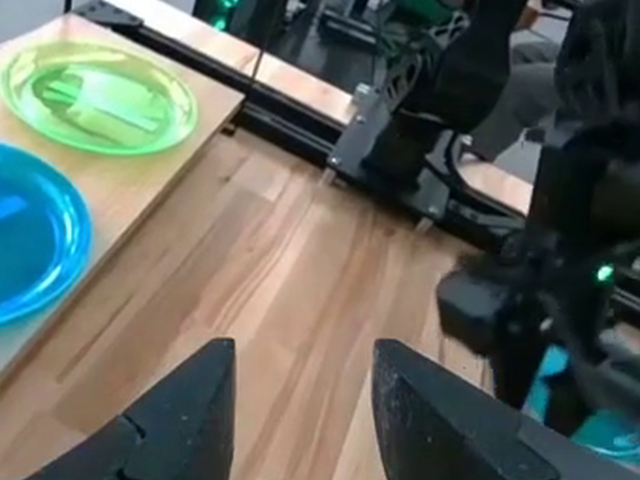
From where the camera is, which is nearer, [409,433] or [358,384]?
[409,433]

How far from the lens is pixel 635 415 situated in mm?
331

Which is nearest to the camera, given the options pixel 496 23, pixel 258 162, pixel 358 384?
pixel 358 384

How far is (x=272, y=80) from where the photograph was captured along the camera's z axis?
0.710 metres

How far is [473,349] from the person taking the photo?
1.210 feet

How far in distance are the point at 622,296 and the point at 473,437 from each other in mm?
636

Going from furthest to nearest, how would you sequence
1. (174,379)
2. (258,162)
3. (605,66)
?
(258,162), (605,66), (174,379)

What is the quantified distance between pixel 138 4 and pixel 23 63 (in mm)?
284

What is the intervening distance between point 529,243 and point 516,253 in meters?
0.011

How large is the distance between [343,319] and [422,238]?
0.164 metres

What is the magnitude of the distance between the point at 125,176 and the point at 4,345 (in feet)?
0.577

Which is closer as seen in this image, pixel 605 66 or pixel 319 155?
pixel 605 66

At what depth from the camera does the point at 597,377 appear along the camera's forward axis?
13.85 inches

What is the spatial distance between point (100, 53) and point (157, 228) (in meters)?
0.174

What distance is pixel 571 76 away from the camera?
0.366 m

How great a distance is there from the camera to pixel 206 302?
453 millimetres

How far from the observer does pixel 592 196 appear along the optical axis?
13.98 inches

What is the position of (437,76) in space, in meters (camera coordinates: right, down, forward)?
(0.098, -0.138, 0.533)

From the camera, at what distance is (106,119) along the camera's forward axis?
1.579 ft

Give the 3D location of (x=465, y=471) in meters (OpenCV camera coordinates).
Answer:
(0.016, 0.026, 0.071)

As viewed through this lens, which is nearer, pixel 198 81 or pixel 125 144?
pixel 125 144

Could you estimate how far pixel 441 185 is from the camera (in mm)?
641

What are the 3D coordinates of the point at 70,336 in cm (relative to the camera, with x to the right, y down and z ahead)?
(-16.5, 6.3, 38.5)
